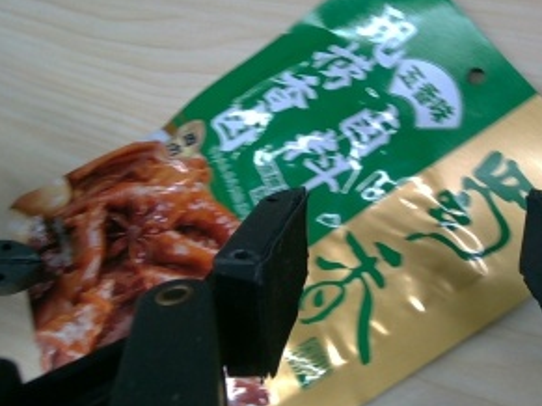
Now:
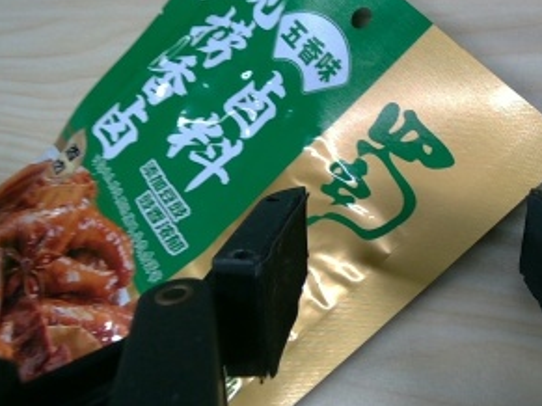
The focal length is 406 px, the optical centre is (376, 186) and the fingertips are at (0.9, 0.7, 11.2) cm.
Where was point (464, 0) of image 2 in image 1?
out of view
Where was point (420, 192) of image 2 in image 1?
[514, 228]
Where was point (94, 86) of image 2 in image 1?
[212, 83]
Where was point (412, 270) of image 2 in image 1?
[501, 292]
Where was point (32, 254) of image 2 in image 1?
[141, 223]
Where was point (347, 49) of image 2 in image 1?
[459, 99]
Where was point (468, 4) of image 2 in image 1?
out of view
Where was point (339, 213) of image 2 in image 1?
[443, 234]
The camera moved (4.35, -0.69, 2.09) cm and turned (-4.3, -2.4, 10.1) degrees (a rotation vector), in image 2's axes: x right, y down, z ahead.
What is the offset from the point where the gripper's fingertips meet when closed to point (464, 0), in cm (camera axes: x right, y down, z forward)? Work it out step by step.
Match in image 1: out of view, so can't triangulate
Depth ≈ 14.0 cm
Right of the camera = (x - centre x) * depth / focal length = (464 - 376) * 14.0 / 406 = 3.0 cm
Down from the camera = (y - centre y) * depth / focal length = (0 - 186) * 14.0 / 406 = -6.4 cm
From the fingertips = (right, down, depth) - fingertips = (3.0, -6.4, 14.0) - (0.9, 0.7, 11.2) = (2.1, -7.1, 2.8) cm
If I closed now, would that point be between the fingertips? no
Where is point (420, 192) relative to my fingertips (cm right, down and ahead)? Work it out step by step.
Match in image 1: (514, 228)
Lens distortion: small
With the camera's turn undone = (514, 228) rotated by (4.3, 2.4, -10.1) degrees = (535, 171)
Shift in x = 535 - 420 = 115 px
Pixels from centre = 535 - 376 = 159 px
Depth = (focal length * move right - pixels from centre * move ahead) / shift = (406 * 4.35 - 159 * 2.09) / 115 = (1766.1 - 332.31) / 115 = 1433.79 / 115 = 12.5 cm
Right of the camera = (x - centre x) * depth / focal length = (420 - 376) * 12.5 / 406 = 1.4 cm
Down from the camera = (y - centre y) * depth / focal length = (192 - 186) * 12.5 / 406 = 0.2 cm
From the fingertips = (right, down, depth) - fingertips = (1.4, 0.2, 12.5) - (0.9, 0.7, 11.2) = (0.5, -0.5, 1.3) cm
If I closed now, would that point be between the fingertips? maybe
